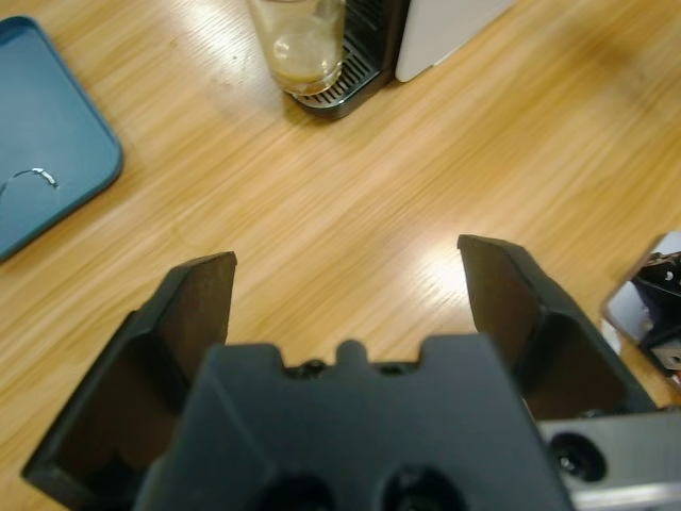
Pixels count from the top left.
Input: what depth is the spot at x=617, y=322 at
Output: About 0.271 m.
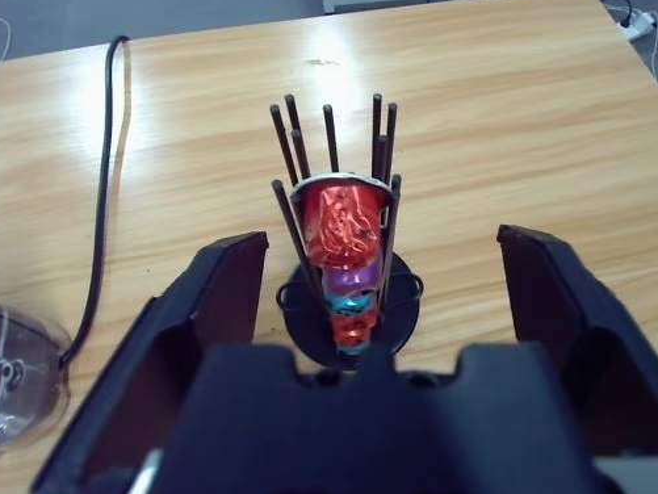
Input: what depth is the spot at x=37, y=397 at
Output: About 0.280 m.
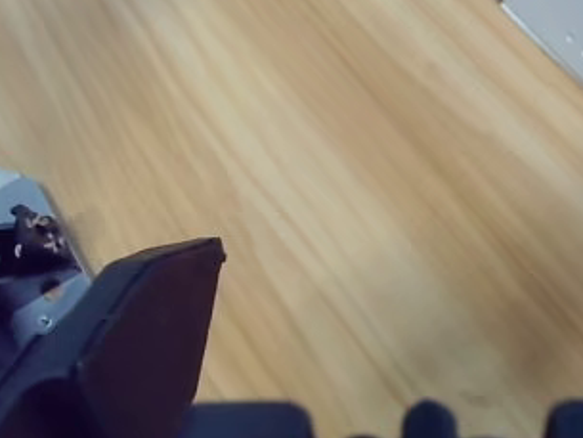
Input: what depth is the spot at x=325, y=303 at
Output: About 0.281 m.
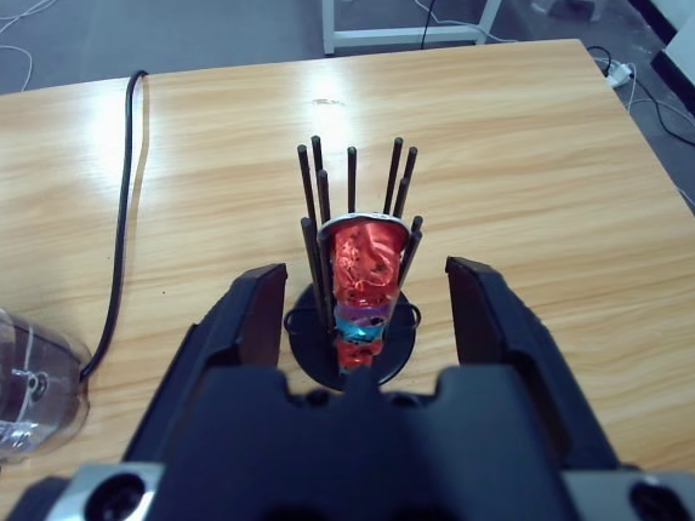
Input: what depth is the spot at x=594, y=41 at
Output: About 1.783 m.
